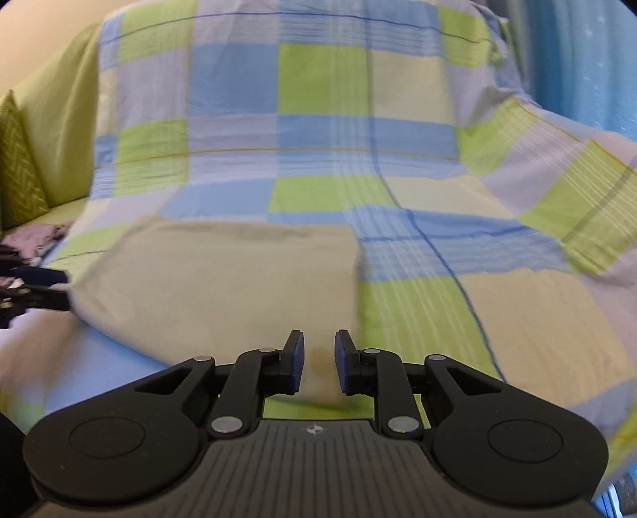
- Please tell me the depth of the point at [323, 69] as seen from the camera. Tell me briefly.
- 46.8 centimetres or so.
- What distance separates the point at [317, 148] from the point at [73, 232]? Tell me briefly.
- That's roughly 48.0 centimetres.
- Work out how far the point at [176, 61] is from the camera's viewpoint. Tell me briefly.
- It's 41.7 centimetres away.
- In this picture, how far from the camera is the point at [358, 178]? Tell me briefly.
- Estimated at 47.3 centimetres.
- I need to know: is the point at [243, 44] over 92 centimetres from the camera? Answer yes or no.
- No.
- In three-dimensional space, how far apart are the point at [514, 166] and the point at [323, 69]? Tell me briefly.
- About 38.3 centimetres.
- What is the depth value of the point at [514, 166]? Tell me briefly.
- That's 37.5 centimetres.
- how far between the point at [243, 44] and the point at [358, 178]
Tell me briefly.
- Looks like 34.6 centimetres.
